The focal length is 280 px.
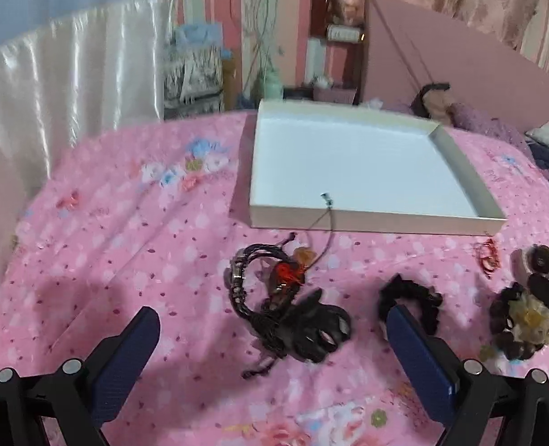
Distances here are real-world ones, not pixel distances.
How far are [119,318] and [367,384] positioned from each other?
0.210 meters

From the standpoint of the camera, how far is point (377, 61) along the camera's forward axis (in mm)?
1002

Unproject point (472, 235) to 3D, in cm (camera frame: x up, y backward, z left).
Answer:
(-1.4, -29.5, -25.8)

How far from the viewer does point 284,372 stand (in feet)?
0.629

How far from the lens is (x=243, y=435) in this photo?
156 millimetres

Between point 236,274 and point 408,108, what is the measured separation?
1.274m

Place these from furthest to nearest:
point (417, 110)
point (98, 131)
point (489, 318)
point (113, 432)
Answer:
point (417, 110) → point (98, 131) → point (489, 318) → point (113, 432)

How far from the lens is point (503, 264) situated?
0.265m

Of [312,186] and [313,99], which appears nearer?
[312,186]

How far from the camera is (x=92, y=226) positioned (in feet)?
0.873

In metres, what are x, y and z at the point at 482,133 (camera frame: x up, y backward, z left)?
(0.367, -0.842, -0.838)

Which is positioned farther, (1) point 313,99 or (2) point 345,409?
(1) point 313,99

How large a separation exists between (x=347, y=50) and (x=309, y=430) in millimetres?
1367

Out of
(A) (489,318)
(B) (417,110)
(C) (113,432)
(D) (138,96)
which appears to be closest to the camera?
(C) (113,432)

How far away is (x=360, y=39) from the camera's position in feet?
3.281

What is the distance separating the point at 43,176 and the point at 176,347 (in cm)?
38.6

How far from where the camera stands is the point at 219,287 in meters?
0.237

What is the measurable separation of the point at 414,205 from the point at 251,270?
0.222m

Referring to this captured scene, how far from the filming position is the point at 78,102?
40.5cm

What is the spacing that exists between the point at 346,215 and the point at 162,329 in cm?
20.0

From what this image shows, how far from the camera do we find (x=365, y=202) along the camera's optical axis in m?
0.321

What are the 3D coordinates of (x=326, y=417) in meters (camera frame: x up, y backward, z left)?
(-0.144, -0.167, -0.039)

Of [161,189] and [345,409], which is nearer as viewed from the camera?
[345,409]
